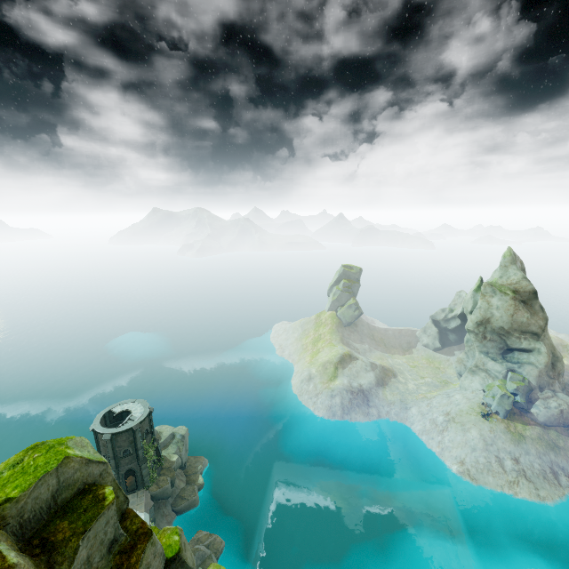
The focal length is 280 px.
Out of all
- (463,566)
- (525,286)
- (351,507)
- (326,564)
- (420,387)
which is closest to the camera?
(463,566)

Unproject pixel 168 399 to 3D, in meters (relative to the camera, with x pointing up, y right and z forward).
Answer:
(-31.74, -31.99, 78.44)

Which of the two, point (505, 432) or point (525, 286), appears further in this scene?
point (525, 286)

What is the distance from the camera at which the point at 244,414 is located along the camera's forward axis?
67.6 metres

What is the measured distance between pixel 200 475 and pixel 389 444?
35.0 m

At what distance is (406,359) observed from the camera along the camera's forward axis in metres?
77.5

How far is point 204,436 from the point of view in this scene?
66.2 meters

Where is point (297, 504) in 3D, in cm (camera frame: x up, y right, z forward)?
(-3800, 223, 4912)

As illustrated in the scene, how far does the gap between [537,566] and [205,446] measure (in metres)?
56.4

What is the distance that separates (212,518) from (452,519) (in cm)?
3605

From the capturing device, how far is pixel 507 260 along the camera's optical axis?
57.9m

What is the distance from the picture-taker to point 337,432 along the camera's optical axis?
188 ft

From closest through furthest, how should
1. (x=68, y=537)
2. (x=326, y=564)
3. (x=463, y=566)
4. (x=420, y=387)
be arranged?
(x=68, y=537) → (x=463, y=566) → (x=326, y=564) → (x=420, y=387)

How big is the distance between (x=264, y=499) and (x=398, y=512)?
72.8ft

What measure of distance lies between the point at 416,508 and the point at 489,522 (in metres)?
9.62

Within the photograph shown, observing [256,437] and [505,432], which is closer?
[505,432]

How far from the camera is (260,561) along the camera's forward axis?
130 feet

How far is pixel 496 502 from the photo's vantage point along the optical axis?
42562 millimetres

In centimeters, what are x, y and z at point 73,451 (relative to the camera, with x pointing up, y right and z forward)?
(-363, -459, 619)

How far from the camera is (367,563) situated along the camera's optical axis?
37.3m

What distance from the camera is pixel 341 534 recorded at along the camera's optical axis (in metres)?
43.9

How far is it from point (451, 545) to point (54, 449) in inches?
2022

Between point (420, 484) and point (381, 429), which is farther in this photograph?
point (381, 429)
